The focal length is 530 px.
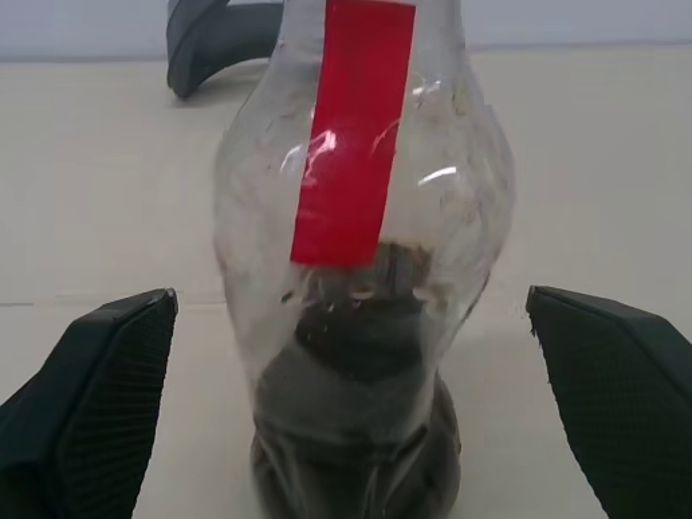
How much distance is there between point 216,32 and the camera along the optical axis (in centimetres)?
40.5

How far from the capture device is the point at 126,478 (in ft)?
0.236

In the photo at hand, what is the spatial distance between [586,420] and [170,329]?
0.235ft

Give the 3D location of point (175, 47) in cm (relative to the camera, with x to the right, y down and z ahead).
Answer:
(-12.8, -15.9, 38.8)

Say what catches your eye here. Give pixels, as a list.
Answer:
- little dark drink (356,468)

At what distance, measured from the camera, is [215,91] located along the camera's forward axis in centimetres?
42.0

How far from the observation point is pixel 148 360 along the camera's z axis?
0.083 m

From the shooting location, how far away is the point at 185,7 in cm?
38.4

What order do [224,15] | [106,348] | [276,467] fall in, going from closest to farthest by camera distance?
[106,348], [276,467], [224,15]

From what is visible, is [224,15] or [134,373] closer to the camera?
[134,373]

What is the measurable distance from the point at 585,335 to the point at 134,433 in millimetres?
70

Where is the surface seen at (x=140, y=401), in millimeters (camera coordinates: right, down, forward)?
(-31, 21, 78)

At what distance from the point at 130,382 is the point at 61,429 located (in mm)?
17

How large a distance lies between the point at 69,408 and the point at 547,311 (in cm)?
7.8

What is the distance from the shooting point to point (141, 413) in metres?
0.078

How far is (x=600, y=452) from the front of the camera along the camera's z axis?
80 mm

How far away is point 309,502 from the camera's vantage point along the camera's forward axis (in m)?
0.131

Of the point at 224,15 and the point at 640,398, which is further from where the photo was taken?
the point at 224,15
